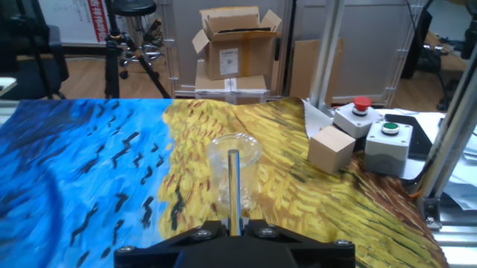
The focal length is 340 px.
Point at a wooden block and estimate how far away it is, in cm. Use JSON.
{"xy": [332, 144], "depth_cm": 61.1}
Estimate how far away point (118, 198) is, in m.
0.571
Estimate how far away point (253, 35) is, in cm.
176.1
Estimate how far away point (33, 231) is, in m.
0.512
